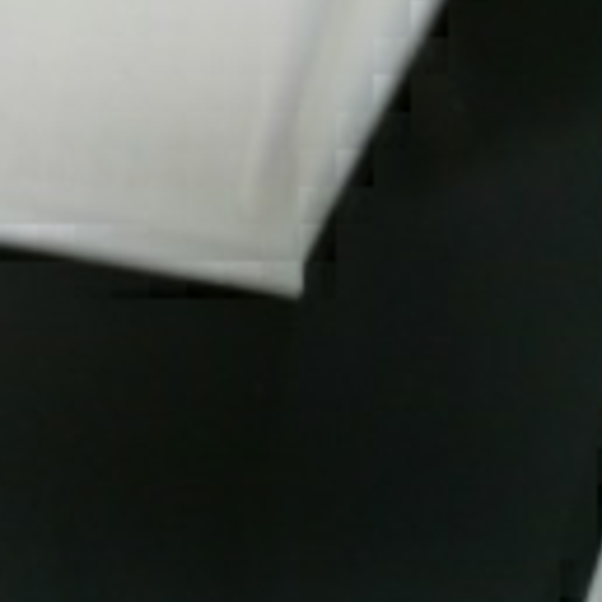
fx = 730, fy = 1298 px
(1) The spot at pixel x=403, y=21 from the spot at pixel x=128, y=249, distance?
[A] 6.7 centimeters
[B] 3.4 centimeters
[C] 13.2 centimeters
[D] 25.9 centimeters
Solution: A
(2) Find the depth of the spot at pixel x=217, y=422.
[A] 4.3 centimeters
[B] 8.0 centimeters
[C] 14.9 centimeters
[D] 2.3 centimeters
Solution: C
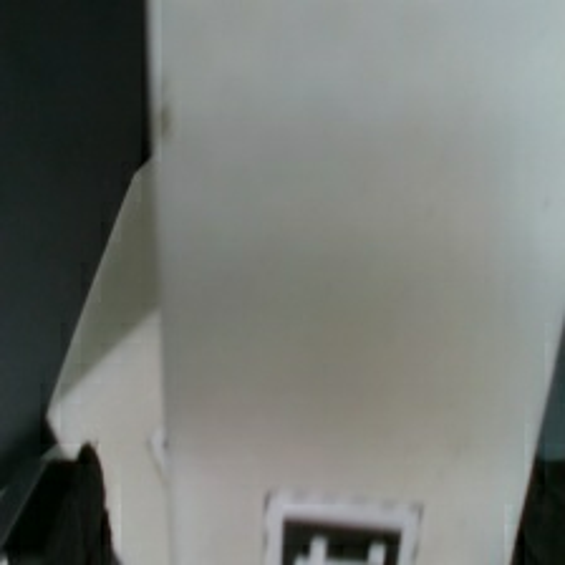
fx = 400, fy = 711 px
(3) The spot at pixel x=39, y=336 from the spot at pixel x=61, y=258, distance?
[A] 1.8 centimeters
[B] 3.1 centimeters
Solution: B
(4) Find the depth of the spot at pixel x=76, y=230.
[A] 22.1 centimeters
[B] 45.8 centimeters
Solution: A
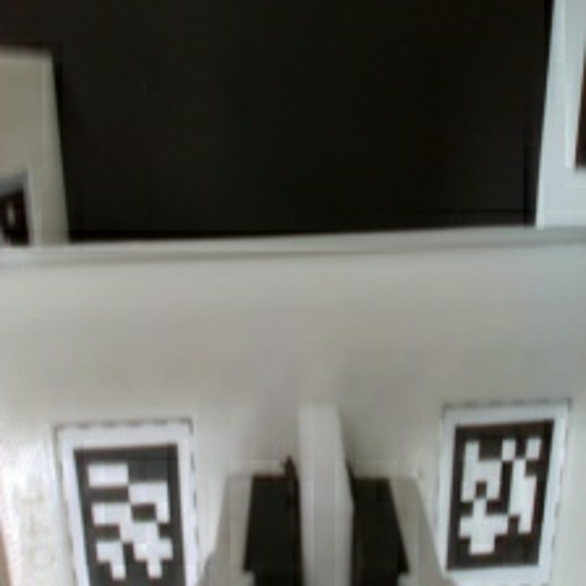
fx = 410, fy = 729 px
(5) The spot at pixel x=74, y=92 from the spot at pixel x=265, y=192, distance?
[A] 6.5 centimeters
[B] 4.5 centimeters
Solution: A
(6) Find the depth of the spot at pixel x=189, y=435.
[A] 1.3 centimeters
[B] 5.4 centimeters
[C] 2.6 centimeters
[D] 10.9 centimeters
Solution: D
